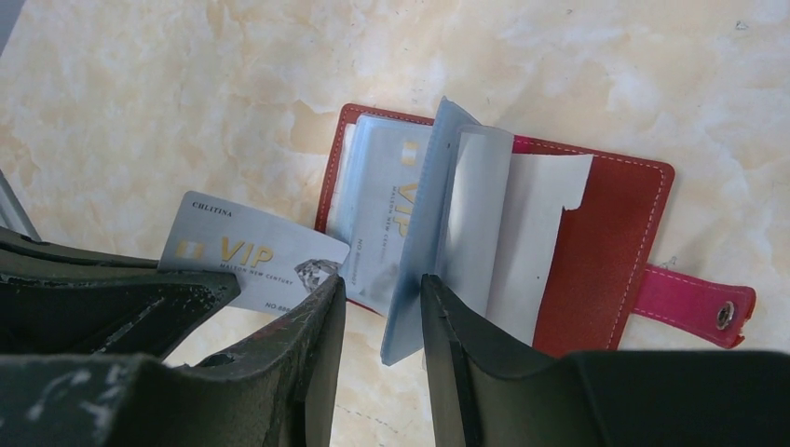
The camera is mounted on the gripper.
Does dragging the silver VIP card at x=228, y=237 leftward take it away from the middle of the image?
A. no B. yes
Answer: B
Would a leftward sideways sweep of the gripper, in the camera's view, be the direction that could clip the silver VIP card at x=228, y=237?
A. yes B. no
Answer: A
